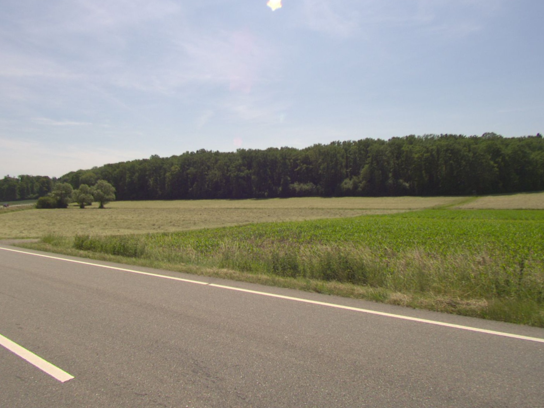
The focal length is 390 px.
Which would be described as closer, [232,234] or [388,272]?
[388,272]

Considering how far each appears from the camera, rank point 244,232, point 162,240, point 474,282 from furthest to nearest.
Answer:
1. point 244,232
2. point 162,240
3. point 474,282

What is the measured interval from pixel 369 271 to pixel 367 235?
17.2 metres

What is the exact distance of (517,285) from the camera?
740cm

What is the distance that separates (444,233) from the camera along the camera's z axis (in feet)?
85.5

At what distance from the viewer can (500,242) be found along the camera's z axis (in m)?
19.4

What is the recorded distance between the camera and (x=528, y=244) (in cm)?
1958

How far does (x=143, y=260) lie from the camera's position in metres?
10.6

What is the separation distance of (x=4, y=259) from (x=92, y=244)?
377cm

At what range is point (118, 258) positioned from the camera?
11.5 meters

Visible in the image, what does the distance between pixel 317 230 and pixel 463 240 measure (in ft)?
32.8

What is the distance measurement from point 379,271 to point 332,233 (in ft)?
58.4

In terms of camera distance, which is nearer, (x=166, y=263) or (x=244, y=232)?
(x=166, y=263)

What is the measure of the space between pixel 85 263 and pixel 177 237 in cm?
1467

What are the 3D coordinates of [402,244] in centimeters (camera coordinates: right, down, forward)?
(642, 197, 2006)

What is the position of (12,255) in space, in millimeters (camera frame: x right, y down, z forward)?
(-9096, 1752, 12669)

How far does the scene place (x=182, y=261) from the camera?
11999 millimetres

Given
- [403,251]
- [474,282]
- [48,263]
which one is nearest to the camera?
[474,282]

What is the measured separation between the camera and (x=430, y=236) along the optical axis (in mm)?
23108

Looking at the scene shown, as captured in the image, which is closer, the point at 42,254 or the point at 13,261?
the point at 13,261

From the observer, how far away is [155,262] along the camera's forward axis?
1121 cm

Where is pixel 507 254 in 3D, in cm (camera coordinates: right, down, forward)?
(956, 202, 1699)

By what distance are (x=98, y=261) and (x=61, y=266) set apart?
1.05 metres
